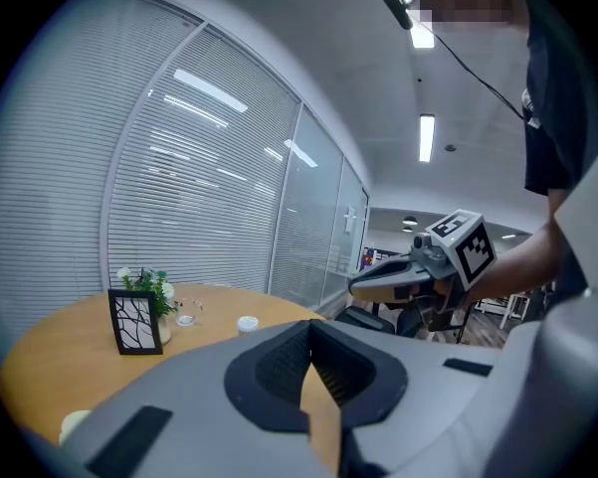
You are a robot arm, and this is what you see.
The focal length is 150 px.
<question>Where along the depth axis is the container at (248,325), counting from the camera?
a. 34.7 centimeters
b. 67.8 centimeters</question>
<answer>a</answer>
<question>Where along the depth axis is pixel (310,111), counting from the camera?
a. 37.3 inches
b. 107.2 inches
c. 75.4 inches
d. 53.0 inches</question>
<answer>d</answer>
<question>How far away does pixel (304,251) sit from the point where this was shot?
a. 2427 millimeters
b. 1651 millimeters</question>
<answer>b</answer>
